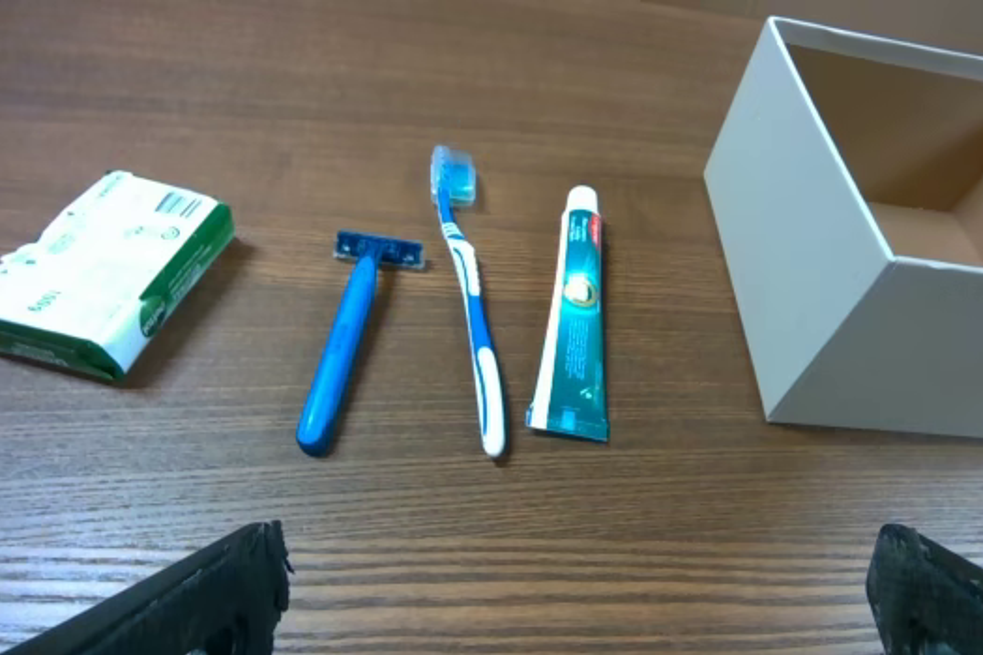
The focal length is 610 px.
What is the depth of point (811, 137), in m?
0.26
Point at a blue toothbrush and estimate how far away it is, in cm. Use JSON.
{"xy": [454, 174], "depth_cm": 33.3}
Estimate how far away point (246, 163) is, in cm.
32.4
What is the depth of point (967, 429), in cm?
29.4
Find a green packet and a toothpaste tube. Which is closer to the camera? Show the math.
Green packet: at (83, 292), depth ≈ 22.5 cm
Toothpaste tube: at (566, 412), depth ≈ 25.3 cm
Compare the depths: 22.5 < 25.3
Answer: green packet
